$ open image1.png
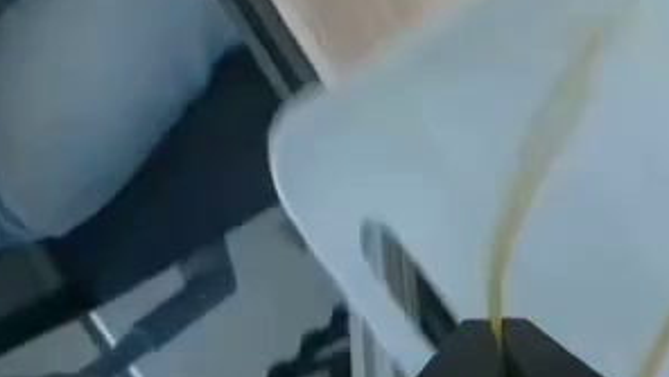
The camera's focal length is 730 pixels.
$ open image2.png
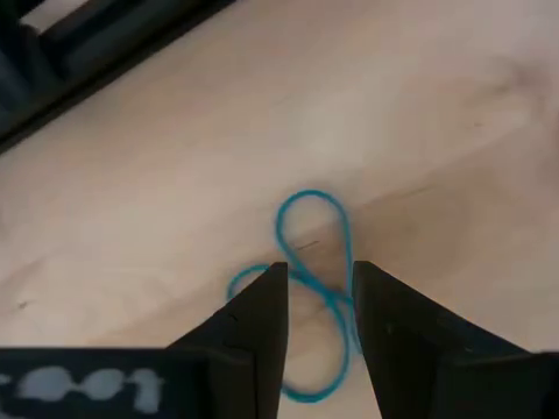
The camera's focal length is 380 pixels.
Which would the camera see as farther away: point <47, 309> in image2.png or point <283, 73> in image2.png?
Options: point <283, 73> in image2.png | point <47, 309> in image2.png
point <47, 309> in image2.png
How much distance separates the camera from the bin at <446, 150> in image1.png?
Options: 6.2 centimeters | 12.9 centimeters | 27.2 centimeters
27.2 centimeters
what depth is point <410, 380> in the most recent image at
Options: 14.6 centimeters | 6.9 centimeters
6.9 centimeters
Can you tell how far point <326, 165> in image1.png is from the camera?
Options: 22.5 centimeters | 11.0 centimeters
22.5 centimeters
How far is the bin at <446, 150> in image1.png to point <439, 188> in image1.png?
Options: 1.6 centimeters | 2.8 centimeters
1.6 centimeters
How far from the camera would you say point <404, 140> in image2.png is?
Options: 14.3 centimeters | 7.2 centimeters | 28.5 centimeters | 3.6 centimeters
14.3 centimeters
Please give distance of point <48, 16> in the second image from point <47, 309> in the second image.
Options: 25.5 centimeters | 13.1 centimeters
13.1 centimeters
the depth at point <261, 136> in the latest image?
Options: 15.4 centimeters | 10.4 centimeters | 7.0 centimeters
15.4 centimeters
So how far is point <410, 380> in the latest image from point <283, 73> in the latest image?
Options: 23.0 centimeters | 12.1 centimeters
12.1 centimeters
